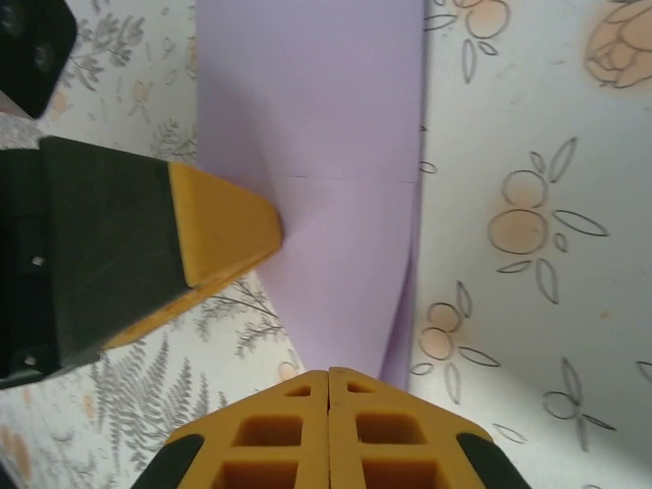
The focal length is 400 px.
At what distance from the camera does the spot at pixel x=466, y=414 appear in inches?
4.2

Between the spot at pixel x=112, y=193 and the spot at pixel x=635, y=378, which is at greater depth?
spot at pixel x=112, y=193

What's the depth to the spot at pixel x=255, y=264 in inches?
5.1

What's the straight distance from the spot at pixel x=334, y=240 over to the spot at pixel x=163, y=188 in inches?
2.1

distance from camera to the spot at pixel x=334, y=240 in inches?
5.0

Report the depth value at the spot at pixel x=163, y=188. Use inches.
4.3

